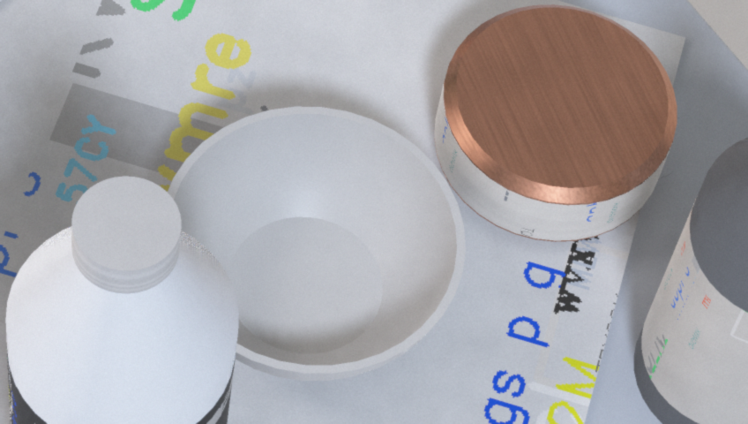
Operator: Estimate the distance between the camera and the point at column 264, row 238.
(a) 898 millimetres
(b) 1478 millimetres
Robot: (a)
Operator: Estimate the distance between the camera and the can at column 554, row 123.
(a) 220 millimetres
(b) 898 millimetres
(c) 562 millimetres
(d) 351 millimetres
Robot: (b)
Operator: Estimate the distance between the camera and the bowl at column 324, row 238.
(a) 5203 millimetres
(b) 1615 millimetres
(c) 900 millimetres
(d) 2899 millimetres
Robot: (c)
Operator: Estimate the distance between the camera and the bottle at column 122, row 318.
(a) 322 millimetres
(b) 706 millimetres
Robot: (b)
